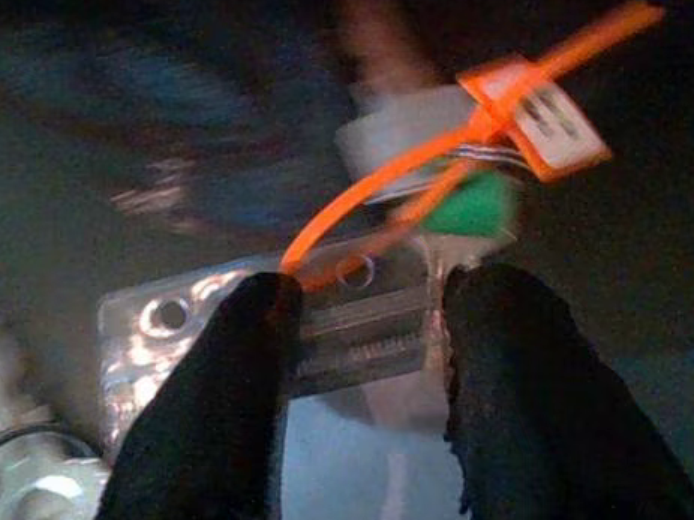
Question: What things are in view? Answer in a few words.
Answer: Clear plastic pouch, orange tie with label, green object, black gripper fingers

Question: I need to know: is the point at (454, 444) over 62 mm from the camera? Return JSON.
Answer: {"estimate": true}

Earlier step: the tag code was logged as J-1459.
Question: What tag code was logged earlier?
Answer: J-1459

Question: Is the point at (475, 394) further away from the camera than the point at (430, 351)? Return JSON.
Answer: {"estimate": false}

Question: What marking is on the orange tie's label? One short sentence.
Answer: The label has blurry dark marks on a pale background.

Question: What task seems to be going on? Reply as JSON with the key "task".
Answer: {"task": "handling a clear plastic pouch with an orange tie attached"}

